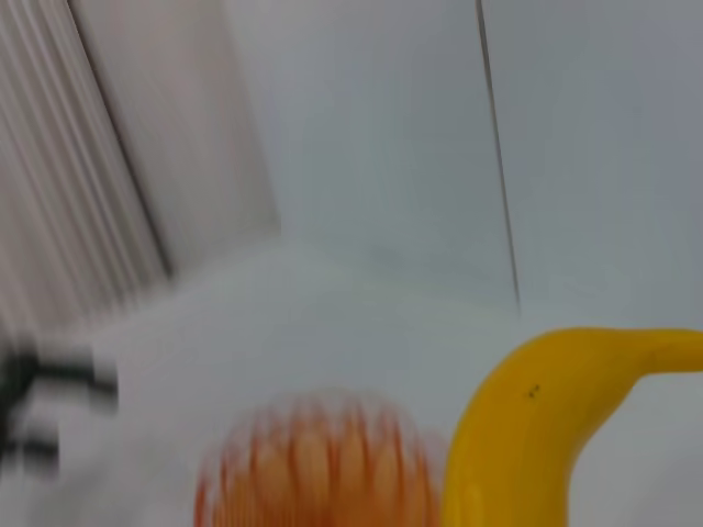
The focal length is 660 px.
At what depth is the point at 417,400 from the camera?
49.5 cm

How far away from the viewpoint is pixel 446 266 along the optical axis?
636 mm

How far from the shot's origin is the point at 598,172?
470mm

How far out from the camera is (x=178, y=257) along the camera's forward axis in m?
1.901

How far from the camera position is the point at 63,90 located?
1790mm

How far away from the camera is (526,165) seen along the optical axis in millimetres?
517

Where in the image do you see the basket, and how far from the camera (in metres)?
(319, 467), 0.426 metres

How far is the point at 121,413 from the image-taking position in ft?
1.879

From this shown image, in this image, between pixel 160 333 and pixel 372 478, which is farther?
pixel 160 333

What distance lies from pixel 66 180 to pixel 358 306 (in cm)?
143.3

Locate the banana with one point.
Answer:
(526, 427)

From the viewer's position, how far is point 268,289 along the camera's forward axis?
761 millimetres

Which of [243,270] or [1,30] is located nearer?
[243,270]

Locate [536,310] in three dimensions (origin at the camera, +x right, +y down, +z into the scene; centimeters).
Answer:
(15.1, 3.8, 56.5)

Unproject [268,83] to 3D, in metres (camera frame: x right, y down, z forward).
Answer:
(-0.105, -0.212, 0.780)

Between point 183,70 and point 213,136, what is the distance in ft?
0.493

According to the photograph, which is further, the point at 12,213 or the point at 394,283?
the point at 12,213

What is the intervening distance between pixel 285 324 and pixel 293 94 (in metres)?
0.262

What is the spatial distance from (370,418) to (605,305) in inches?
7.82
